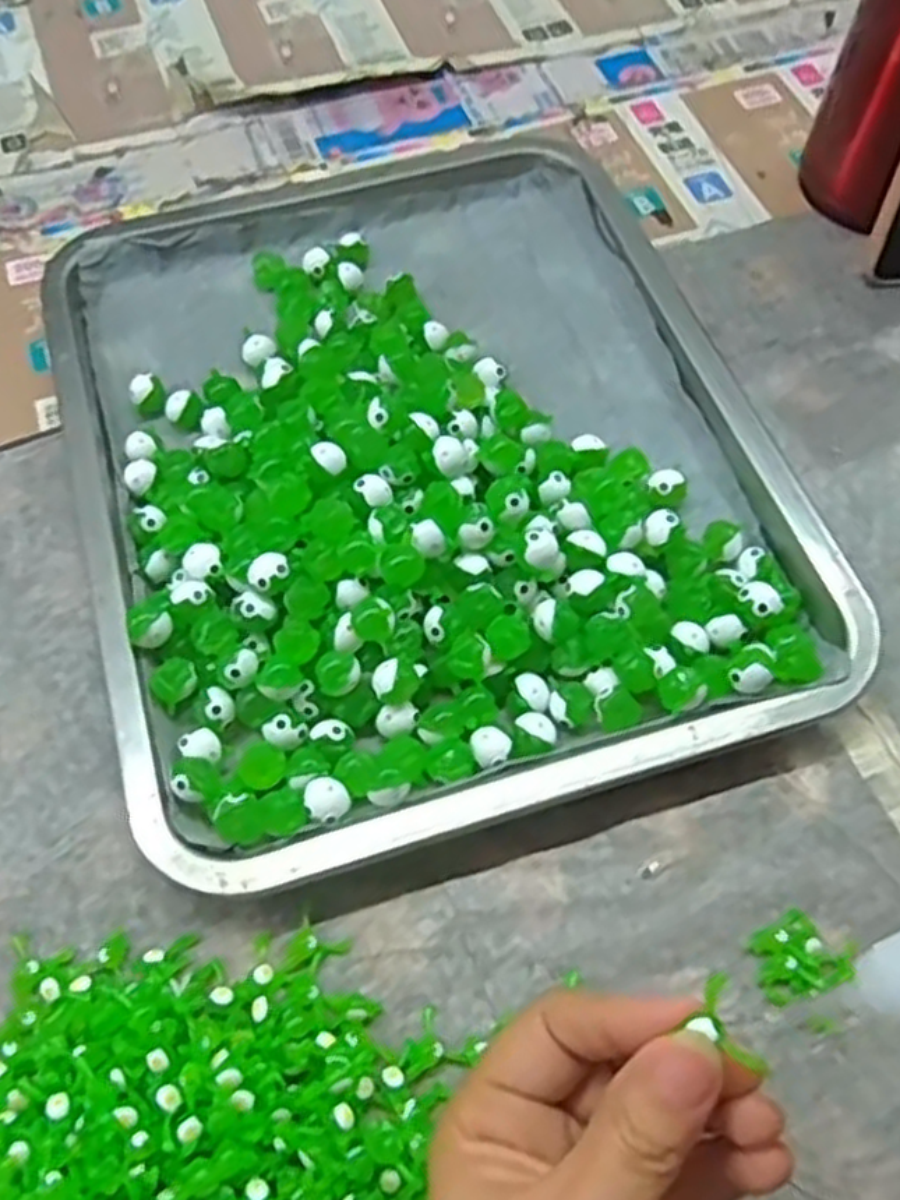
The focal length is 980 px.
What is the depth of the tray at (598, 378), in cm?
39.1
